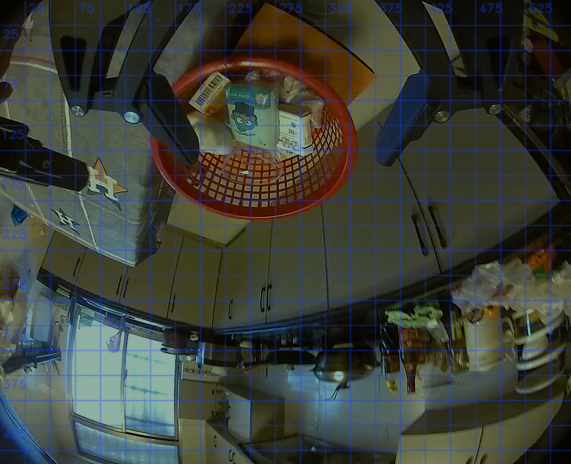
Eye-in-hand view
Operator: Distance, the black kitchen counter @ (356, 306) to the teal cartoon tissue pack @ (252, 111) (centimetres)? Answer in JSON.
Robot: {"value_cm": 58.8}
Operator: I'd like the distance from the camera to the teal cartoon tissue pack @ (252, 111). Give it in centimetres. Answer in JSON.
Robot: {"value_cm": 19.3}
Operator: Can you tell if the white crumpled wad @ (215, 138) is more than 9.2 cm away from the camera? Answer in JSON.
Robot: {"value": true}
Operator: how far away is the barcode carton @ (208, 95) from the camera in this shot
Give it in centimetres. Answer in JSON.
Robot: {"value_cm": 18.6}
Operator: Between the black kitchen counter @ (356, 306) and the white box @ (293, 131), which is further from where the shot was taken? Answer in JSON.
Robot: {"value": "black kitchen counter"}
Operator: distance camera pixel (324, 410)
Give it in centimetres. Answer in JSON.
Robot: {"value_cm": 101.3}
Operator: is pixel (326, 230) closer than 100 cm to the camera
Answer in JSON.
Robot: {"value": true}
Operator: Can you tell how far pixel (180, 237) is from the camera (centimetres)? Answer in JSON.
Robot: {"value_cm": 161.4}
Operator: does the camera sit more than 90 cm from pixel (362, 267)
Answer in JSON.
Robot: {"value": false}
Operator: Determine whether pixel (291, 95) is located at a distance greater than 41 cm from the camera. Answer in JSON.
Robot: {"value": false}
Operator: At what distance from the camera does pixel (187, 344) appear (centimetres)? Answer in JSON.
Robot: {"value_cm": 156.2}
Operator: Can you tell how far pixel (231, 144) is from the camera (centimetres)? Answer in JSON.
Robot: {"value_cm": 23.2}
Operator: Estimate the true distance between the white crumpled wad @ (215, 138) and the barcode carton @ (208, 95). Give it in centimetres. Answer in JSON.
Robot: {"value_cm": 4.9}
